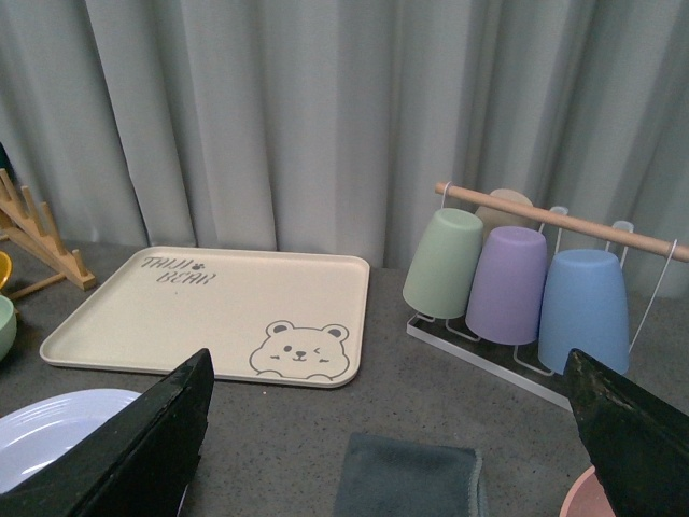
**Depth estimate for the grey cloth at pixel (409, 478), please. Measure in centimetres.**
approx. 36.0 cm

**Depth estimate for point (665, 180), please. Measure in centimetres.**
approx. 59.4 cm

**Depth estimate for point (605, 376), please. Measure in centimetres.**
approx. 8.7 cm

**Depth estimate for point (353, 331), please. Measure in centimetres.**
approx. 54.6 cm

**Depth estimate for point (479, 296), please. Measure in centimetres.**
approx. 44.1 cm

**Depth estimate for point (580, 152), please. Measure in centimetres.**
approx. 60.4 cm

